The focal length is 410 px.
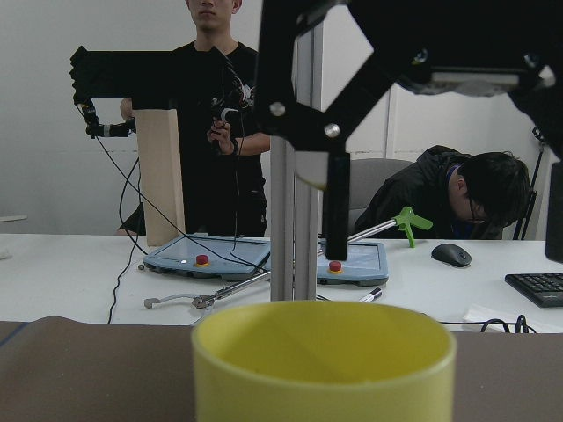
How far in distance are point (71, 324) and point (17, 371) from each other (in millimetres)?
103

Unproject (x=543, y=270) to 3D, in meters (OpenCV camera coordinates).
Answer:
(0.678, 0.148, 1.058)

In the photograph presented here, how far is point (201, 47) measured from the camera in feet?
4.62

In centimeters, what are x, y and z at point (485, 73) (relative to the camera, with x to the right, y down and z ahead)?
(7.6, -5.2, 15.2)

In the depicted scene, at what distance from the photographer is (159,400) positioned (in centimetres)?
45.6

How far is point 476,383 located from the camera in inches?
18.96

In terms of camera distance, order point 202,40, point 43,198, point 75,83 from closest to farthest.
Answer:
point 75,83, point 202,40, point 43,198

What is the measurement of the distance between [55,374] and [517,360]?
579mm

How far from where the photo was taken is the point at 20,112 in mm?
2394

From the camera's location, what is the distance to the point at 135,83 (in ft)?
3.61

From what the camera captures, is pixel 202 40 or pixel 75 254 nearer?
pixel 75 254

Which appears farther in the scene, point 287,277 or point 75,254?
point 75,254

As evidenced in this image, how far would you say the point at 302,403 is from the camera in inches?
3.36

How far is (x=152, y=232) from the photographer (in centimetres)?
120.6

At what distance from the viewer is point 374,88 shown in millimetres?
165

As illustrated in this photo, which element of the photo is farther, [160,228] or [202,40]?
[202,40]

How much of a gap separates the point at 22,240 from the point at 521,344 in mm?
1340

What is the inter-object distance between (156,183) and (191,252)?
239 millimetres

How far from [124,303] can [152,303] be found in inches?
2.71

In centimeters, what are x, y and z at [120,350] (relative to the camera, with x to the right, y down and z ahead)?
(-21.6, 18.3, 54.5)

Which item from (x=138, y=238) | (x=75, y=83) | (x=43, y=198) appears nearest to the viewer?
(x=75, y=83)

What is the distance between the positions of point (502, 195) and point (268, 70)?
121.2 cm

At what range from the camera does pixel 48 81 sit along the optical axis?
2.36m
